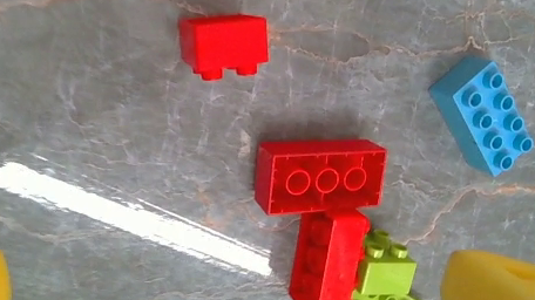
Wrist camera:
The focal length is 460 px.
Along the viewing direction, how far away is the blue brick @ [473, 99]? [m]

0.250 m or so.

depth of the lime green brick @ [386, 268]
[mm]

243 mm from the camera.

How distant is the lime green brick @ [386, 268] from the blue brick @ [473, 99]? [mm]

My estimate is 103 mm.

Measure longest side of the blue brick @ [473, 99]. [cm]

I'd guess 6.7 cm.

